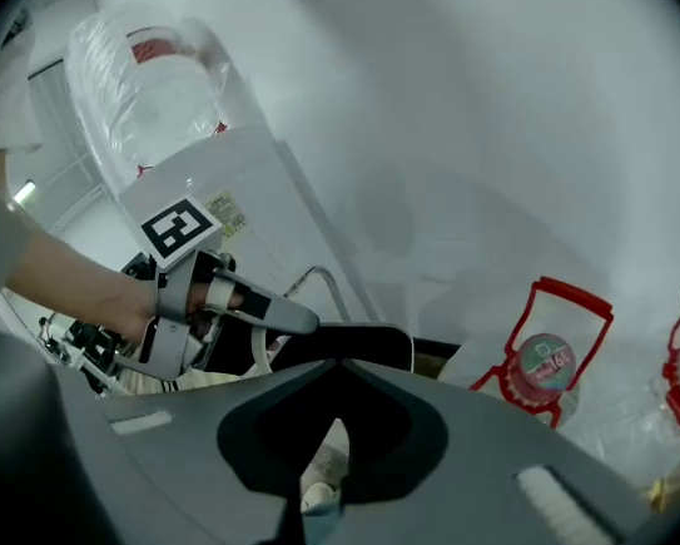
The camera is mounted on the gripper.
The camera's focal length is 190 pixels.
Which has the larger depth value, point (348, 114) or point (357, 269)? point (357, 269)
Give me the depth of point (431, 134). about 0.204m
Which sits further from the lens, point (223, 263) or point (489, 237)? point (489, 237)
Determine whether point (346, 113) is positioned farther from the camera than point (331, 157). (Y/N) N
